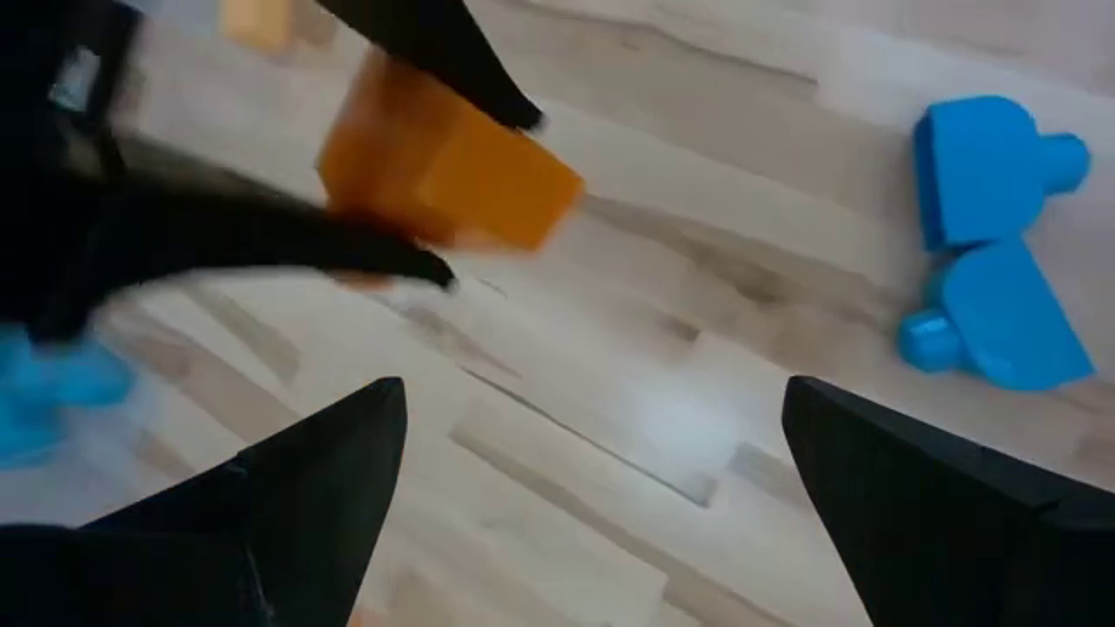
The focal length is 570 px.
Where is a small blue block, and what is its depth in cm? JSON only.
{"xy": [993, 166], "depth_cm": 24.4}
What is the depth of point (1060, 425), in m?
0.258
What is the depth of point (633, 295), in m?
0.326
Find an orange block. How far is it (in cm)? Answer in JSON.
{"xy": [427, 168], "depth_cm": 10.2}
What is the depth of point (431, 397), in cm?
36.7
